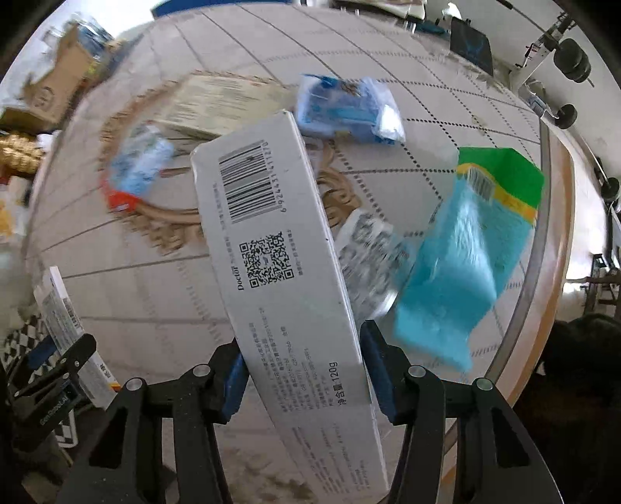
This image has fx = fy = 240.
<question>Depth ordering question: the spot at (337, 459) in front of the spot at (477, 227) relative to the camera?</question>
<answer>Yes</answer>
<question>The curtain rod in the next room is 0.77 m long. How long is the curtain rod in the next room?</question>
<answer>0.77 m</answer>
<question>Compute the depth of the spot at (255, 227) in camera coordinates. Measure in mm.</question>
<answer>83 millimetres</answer>
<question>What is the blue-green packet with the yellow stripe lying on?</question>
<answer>The round table</answer>
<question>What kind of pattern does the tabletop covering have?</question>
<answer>It has crossing dotted lines that form a diamond grid, along with brown ornamental scrollwork.</answer>
<question>how far away is the long white carton at (280, 248) from the spot at (415, 324)
Measure in mm.</question>
<answer>120 millimetres</answer>
<question>Range to the long white carton at (280, 248)? Measure in mm.</question>
<answer>84 millimetres</answer>
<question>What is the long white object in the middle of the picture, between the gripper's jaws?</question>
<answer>Box</answer>
